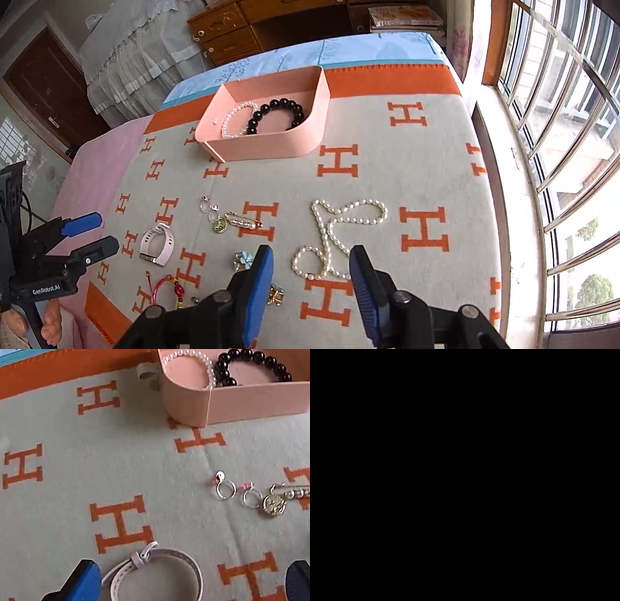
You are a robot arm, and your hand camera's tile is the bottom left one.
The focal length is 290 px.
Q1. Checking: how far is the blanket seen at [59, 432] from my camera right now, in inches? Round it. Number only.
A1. 11

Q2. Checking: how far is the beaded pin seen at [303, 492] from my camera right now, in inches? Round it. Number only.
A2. 9

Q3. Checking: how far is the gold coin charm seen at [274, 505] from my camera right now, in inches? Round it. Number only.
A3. 9

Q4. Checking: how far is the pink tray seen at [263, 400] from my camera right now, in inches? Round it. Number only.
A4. 10

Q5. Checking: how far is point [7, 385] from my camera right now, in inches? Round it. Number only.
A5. 13

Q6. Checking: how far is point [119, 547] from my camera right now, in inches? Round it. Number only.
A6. 9

